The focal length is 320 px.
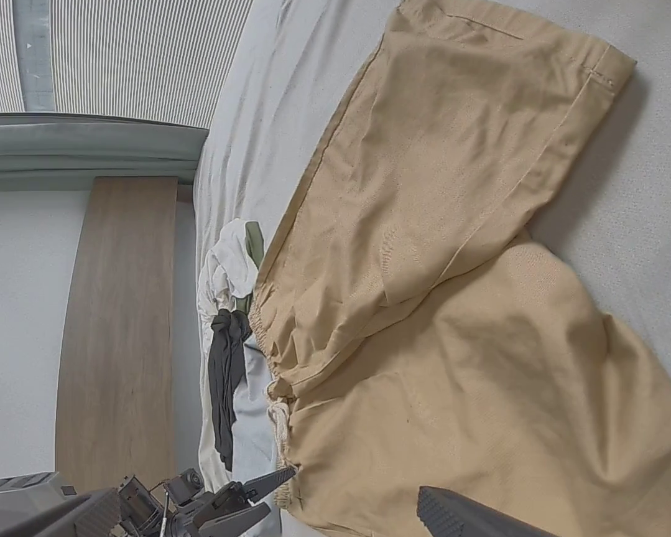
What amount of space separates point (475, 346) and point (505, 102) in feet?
0.451

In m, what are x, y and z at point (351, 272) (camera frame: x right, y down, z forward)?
(0.012, 0.003, 0.248)

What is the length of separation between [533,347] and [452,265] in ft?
0.211

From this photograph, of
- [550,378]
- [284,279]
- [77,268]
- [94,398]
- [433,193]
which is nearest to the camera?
[550,378]

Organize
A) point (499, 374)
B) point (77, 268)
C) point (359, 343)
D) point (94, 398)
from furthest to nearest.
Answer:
1. point (77, 268)
2. point (94, 398)
3. point (359, 343)
4. point (499, 374)

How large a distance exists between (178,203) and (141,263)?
1.256 ft

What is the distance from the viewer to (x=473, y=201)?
0.178 metres

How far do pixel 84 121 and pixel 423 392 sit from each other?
1507 millimetres

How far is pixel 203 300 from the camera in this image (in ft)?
2.195

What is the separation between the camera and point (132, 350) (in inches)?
35.67

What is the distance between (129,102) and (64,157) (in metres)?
0.356

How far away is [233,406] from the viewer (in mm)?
519

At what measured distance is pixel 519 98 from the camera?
157mm

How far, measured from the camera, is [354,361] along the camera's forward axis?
30.2 cm

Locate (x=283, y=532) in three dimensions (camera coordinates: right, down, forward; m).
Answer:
(-0.062, 0.389, 0.375)

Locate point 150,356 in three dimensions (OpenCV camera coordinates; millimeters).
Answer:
(-609, 280, 923)

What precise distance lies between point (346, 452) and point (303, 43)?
0.570 m

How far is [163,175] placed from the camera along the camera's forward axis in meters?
1.357

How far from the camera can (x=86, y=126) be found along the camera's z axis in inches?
39.83

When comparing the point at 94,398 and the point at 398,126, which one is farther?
the point at 94,398

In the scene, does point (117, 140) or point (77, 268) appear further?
point (117, 140)

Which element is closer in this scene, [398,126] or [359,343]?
[398,126]

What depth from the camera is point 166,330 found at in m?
0.995
